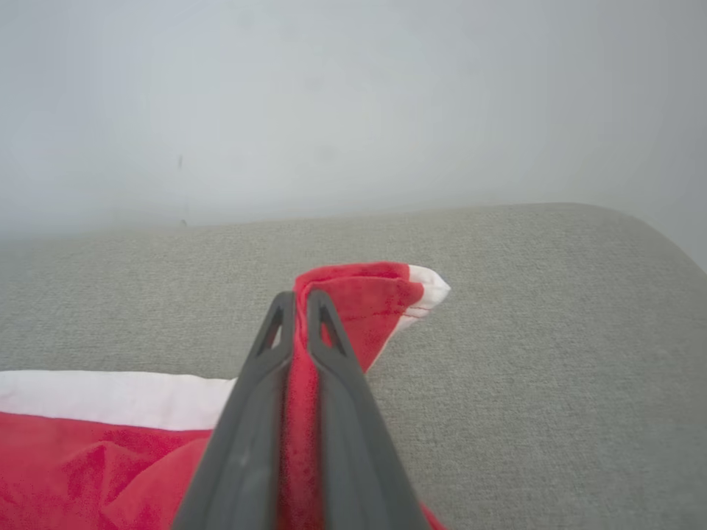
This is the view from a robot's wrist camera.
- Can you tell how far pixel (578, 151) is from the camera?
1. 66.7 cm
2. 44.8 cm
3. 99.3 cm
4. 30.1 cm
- 2
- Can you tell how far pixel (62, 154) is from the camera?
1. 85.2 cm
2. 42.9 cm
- 2
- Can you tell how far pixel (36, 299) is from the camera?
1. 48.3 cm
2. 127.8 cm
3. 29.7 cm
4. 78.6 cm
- 3
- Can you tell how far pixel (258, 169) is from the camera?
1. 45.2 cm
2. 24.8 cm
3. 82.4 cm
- 1
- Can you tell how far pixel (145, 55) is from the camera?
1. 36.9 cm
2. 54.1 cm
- 1
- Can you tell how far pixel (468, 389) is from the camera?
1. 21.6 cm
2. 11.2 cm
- 1
